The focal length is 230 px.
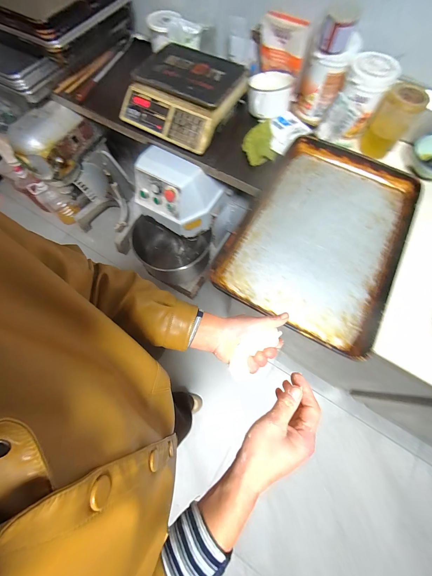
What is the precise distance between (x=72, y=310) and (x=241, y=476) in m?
0.24

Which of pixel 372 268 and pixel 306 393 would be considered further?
pixel 372 268

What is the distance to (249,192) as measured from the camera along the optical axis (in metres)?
0.77

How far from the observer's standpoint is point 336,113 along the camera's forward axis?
28.01 inches

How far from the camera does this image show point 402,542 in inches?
41.57

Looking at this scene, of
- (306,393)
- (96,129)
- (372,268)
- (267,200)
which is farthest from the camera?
(96,129)

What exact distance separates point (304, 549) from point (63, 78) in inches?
90.75

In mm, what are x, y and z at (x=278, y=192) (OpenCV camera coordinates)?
(194, -297, 727)

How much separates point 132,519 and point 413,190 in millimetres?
961

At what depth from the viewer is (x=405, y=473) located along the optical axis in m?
1.11

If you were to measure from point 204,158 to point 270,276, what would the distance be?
48.9 cm

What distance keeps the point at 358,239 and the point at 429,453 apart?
1.20 meters

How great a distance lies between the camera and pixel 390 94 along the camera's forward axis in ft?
2.10

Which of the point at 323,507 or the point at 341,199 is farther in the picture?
the point at 323,507

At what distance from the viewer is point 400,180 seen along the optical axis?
72.2 centimetres

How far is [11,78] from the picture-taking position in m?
0.81

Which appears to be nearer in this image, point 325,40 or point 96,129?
point 325,40

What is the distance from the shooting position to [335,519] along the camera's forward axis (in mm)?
1144

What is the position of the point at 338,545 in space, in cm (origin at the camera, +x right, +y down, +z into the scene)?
(57.9, 121.6, 109.9)

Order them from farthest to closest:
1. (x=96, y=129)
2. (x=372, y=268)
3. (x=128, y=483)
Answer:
(x=96, y=129) → (x=372, y=268) → (x=128, y=483)

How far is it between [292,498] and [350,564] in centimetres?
30.9

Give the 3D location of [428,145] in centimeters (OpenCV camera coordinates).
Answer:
(64.7, -43.4, 70.9)

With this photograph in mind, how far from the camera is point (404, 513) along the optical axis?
107.6 cm
